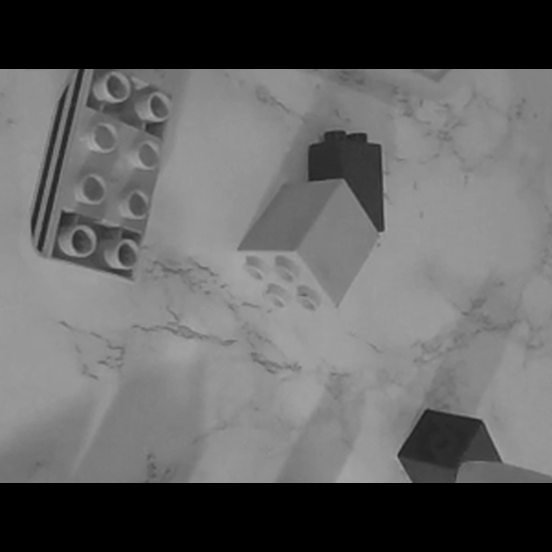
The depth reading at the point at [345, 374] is 32.6 cm.
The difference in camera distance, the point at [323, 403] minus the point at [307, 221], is 5.1 cm.
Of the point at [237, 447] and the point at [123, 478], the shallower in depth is the point at [123, 478].
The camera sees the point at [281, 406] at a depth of 29.8 cm.
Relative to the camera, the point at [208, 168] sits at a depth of 26.7 cm.
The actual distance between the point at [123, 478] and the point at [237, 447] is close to 5.2 cm.
